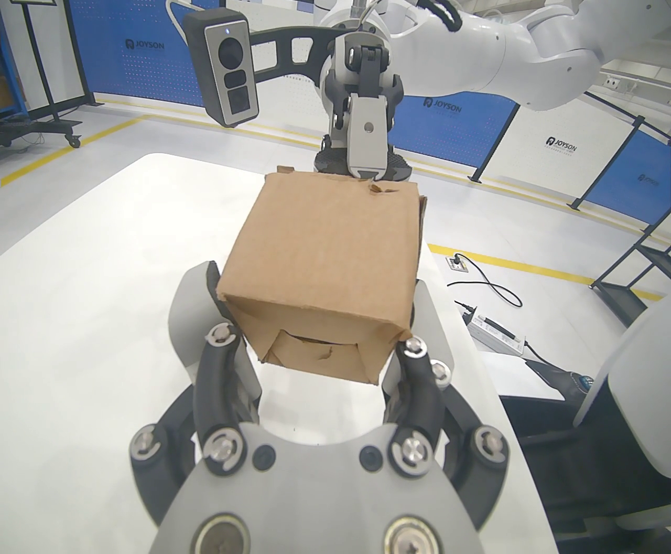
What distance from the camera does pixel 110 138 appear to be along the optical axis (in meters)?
1.97

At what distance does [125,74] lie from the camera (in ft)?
7.75

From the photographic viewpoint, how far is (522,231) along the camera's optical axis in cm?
211.8

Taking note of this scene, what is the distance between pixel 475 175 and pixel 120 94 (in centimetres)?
406.7

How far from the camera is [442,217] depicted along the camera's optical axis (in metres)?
2.09

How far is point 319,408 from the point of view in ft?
0.73

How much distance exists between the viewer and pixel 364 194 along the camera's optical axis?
0.11 meters

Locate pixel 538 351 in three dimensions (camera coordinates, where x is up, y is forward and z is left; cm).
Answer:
(-34.2, 118.2, -107.1)

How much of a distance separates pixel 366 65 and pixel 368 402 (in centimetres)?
27.3

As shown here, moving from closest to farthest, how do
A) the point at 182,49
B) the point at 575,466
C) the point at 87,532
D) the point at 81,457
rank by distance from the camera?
the point at 87,532
the point at 81,457
the point at 575,466
the point at 182,49

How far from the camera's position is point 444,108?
2.45m

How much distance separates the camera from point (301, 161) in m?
2.33

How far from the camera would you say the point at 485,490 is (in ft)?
0.20

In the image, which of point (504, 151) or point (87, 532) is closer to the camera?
point (87, 532)

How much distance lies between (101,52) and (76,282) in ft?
11.70

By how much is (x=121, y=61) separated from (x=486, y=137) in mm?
3844

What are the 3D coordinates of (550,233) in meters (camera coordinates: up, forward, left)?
(0.445, 2.194, -2.113)

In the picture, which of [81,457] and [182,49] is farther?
[182,49]

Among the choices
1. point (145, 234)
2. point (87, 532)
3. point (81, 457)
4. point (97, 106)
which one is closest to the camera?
point (87, 532)

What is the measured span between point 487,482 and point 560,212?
3.76m

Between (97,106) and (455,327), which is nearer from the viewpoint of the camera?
(455,327)

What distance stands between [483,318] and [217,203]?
1.23m

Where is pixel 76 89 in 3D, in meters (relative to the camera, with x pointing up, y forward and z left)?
(1.987, 2.317, 2.527)
